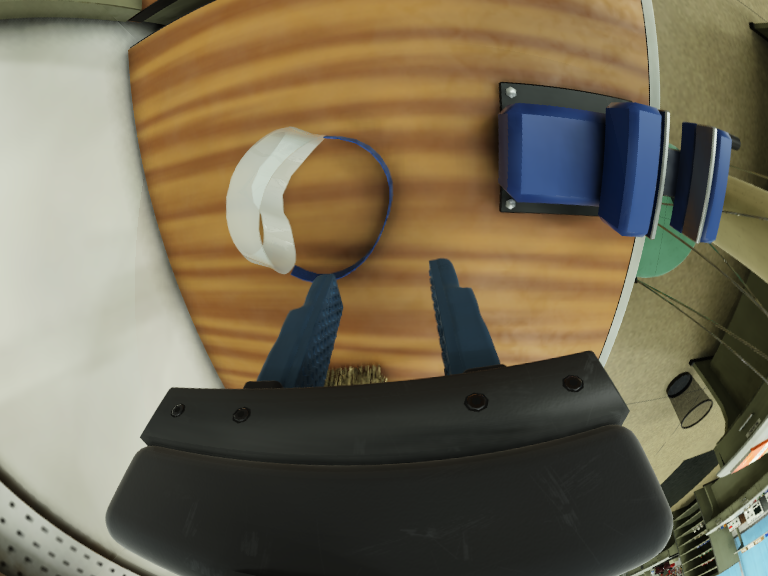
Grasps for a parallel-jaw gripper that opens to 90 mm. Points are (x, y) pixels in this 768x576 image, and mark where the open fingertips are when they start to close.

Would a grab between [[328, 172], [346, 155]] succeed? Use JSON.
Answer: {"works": false, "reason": "misses"}

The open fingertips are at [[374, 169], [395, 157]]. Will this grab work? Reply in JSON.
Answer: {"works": true}

